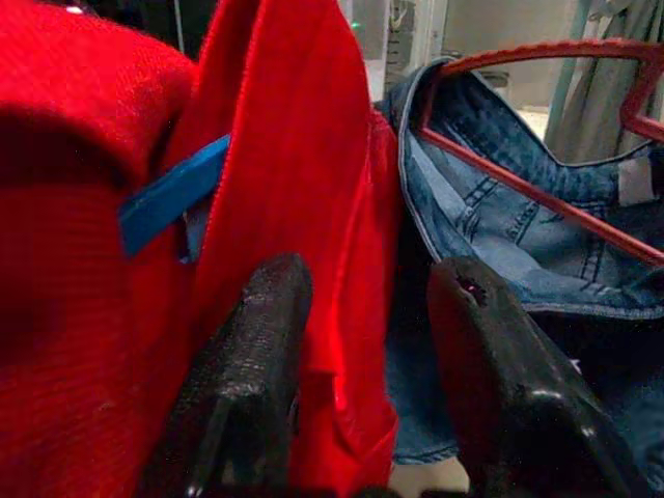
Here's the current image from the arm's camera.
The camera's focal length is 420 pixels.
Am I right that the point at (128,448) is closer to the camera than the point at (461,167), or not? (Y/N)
Y.
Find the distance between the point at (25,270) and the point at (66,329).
1.1 cm.
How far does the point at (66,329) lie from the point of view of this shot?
6.5 cm.
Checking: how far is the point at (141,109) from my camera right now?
7.7 cm.
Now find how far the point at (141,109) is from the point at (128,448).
6.0 cm.
